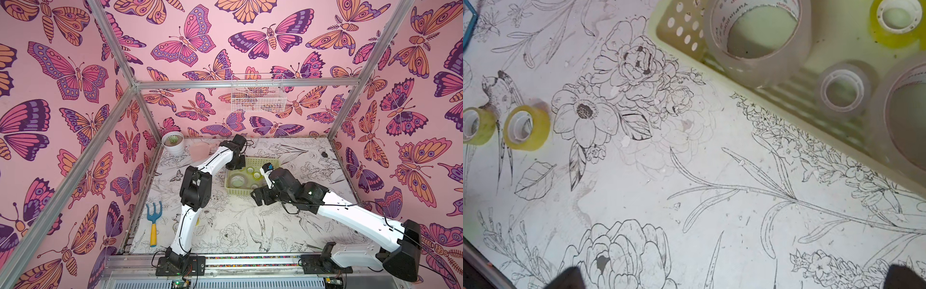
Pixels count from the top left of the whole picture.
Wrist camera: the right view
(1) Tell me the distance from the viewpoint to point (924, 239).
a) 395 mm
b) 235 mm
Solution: b)
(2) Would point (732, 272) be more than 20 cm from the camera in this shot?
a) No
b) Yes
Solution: b)
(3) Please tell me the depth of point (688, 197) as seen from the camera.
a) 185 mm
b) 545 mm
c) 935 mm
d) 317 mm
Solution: d)
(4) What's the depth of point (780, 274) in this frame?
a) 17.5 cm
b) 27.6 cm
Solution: b)
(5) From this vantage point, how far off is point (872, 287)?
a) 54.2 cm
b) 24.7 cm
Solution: b)
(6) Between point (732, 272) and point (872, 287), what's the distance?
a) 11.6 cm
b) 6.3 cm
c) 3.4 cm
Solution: a)
